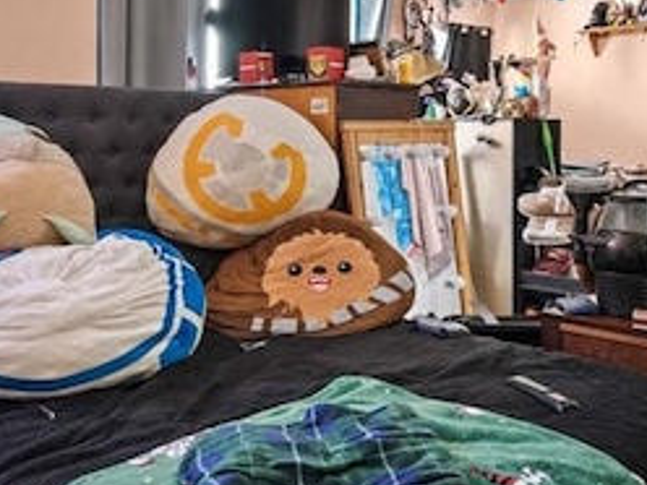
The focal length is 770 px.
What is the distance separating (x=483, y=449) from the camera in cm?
120

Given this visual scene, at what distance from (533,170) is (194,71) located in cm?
172

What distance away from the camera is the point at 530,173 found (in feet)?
12.4

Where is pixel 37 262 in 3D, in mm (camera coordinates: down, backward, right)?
(36, -1719, -623)

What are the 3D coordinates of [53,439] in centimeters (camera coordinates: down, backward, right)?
(32, -135, -45)

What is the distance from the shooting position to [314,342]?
198cm

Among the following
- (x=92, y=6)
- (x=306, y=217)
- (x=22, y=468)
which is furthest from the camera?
(x=92, y=6)

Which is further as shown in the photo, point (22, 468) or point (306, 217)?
point (306, 217)

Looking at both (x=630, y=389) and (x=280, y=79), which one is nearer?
(x=630, y=389)

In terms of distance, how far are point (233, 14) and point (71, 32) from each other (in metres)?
0.93

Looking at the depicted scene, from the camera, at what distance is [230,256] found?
2272mm

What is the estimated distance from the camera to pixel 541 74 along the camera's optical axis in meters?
5.32

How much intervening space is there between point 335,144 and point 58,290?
53.2 inches

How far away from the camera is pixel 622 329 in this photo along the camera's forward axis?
183cm

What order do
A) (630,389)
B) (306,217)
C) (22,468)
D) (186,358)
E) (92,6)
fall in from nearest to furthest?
(22,468), (630,389), (186,358), (306,217), (92,6)

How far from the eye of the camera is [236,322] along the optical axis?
208 cm

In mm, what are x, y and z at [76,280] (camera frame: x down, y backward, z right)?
(75, -1700, -531)

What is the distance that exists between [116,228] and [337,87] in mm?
971

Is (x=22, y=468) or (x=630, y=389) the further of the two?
(x=630, y=389)

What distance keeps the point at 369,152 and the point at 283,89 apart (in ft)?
1.35

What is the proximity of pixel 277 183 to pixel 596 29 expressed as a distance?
5.01m

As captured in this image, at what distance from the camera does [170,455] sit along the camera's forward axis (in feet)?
4.02

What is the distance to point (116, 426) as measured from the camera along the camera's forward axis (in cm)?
143
